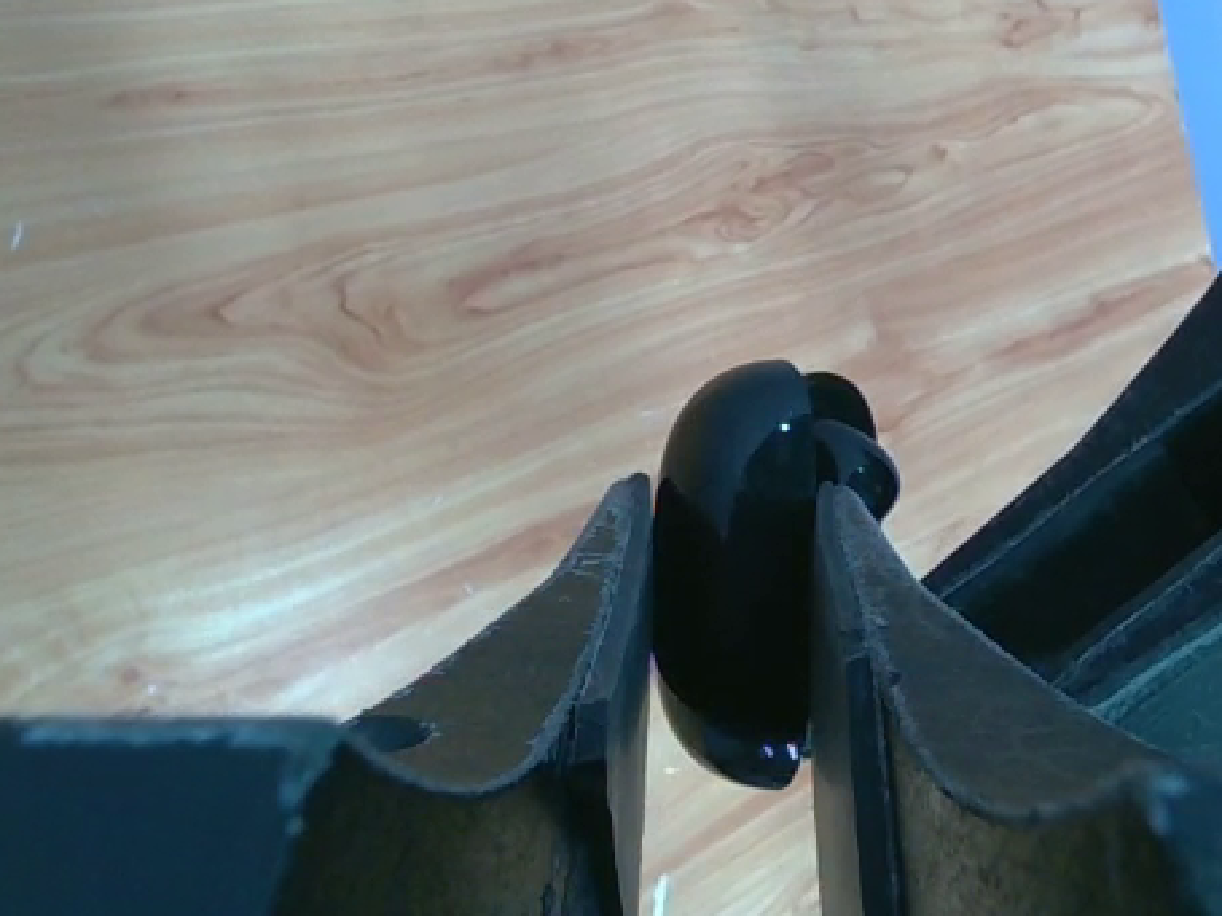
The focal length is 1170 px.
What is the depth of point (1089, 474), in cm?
14.5
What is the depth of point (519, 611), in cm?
10.4
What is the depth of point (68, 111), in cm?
33.6
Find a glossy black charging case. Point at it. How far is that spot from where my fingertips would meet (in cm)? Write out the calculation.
Where the fingertips would meet: pixel (737, 510), depth ≈ 14.9 cm
Glossy black charging case: pixel (745, 552), depth ≈ 13.5 cm
Forward = object depth - fingertip depth = 13.5 - 14.9 = -1.4 cm
Right of the fingertips ≈ 0.1 cm
Down from the fingertips ≈ 0.3 cm
Straight-line distance = √(forward² + right² + down²) = √((-1.4)² + 0.1² + 0.3²) = 1.4 cm
